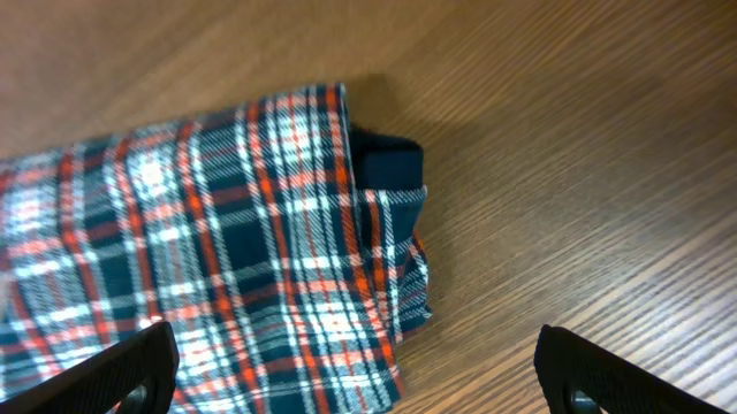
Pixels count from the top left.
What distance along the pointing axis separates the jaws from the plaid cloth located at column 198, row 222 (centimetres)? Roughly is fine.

9 cm along the approach axis.

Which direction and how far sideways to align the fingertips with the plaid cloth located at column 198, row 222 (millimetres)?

It comes to 83 mm left.

